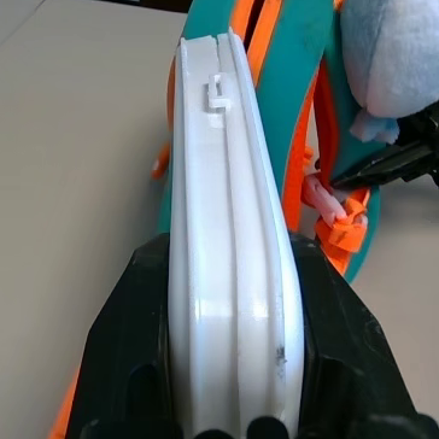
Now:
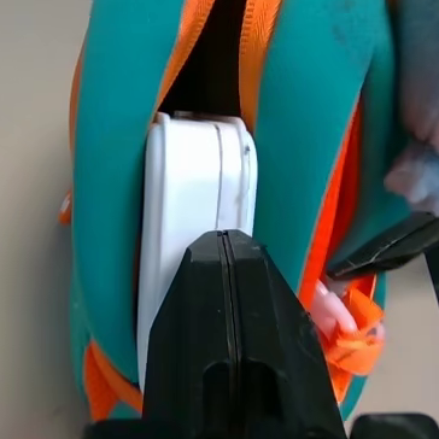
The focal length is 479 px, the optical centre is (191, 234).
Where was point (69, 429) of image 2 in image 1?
hidden
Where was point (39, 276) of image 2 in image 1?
[140, 210]
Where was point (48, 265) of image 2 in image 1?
[146, 203]
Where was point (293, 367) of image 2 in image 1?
on the gripper
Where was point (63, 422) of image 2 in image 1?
hidden
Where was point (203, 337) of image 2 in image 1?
on the gripper
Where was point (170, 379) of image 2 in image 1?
on the gripper
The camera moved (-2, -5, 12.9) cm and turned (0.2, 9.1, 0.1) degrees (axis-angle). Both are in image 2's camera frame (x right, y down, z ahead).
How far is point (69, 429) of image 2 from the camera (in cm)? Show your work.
Same point in image 1: hidden, so can't triangulate
Depth by eye ≈ 26.5 cm
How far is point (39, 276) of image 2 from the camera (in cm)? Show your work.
Same point in image 1: (140, 210)
Lens distortion: small
Without the rotation = (140, 210) rotated by (-0.2, -9.1, -0.1) degrees = (61, 211)
Parallax in y = 211 - 276 = -65 px
Pixels from centre = 211 - 234 = -23 px
Depth = (focal length * move down - pixels from centre * move ahead) / parallax = (479 * (-5) - (-23) * 12.9) / (-65) = (-2395 - (-296.7)) / (-65) = -2098.3 / (-65) = 32.3 cm
